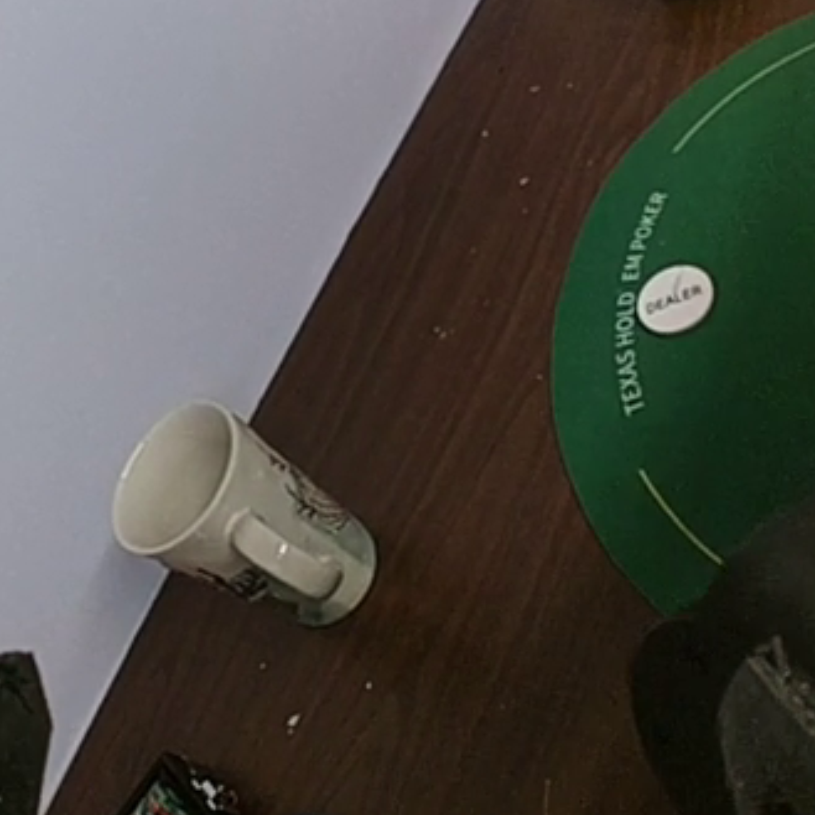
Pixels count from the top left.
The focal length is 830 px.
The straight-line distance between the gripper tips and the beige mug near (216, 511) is 12.1 inches.
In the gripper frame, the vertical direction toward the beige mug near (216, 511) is down.
